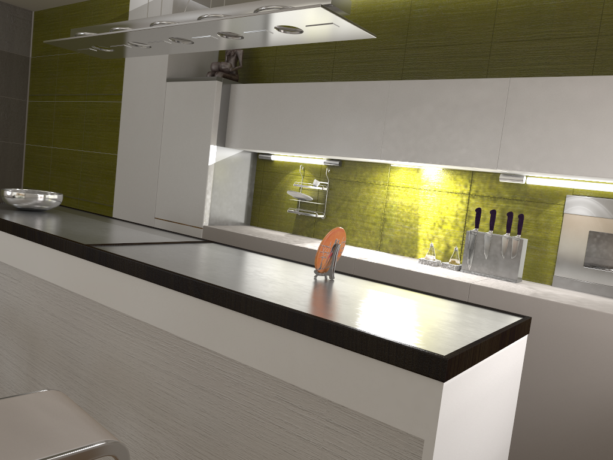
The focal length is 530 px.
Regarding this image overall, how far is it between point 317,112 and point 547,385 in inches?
75.2

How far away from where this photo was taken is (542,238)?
108 inches

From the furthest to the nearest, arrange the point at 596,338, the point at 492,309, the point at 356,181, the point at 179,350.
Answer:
the point at 356,181 > the point at 596,338 > the point at 179,350 > the point at 492,309

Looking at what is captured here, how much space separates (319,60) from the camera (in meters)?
3.59

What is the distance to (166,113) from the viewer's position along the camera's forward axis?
3.85m

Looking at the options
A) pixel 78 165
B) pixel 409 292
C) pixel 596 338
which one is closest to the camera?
pixel 409 292

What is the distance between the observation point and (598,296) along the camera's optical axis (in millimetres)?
2534

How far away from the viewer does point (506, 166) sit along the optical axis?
98.9 inches

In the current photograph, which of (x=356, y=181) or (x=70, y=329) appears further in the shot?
(x=356, y=181)

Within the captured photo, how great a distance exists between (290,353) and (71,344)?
4.98 feet

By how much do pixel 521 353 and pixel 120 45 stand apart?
2.10m

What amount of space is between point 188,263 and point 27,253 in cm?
88

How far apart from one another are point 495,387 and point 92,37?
2.12 metres

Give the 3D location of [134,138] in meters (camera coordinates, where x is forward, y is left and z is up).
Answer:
(4.08, 1.32, 0.70)

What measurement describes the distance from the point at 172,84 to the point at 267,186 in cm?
99

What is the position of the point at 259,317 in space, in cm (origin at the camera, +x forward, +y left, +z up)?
(147, 13, -24)

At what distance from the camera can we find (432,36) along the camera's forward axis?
309 cm

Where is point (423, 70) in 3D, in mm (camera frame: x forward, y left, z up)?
(3128, -690, 940)

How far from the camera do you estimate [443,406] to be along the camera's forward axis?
1.17 m

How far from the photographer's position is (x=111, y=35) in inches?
88.1

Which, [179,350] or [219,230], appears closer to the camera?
[179,350]

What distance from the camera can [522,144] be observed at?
2468 millimetres

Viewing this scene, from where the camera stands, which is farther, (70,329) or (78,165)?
(78,165)
